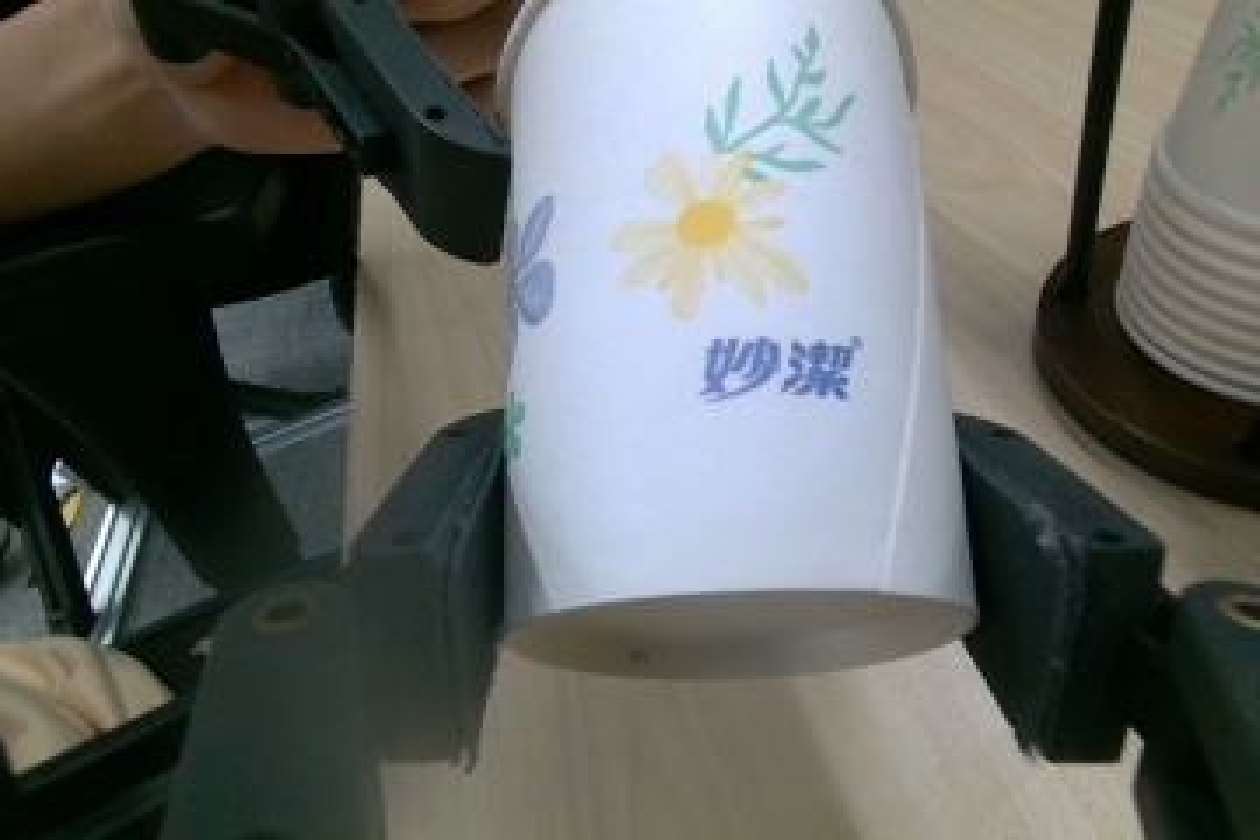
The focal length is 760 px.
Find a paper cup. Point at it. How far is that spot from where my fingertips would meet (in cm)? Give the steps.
Where the fingertips would meet: pixel (716, 463), depth ≈ 11.2 cm
Paper cup: pixel (736, 530), depth ≈ 6.0 cm
Ahead = object depth - fingertip depth = 6.0 - 11.2 = -5.2 cm
Right of the fingertips ≈ -0.2 cm
Down from the fingertips ≈ 0.2 cm
Distance = √(ahead² + right² + down²) = √((-5.2)² + (-0.2)² + 0.2²) = 5.2 cm
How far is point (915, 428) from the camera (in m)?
0.068
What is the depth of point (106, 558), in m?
1.226
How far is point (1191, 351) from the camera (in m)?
0.178
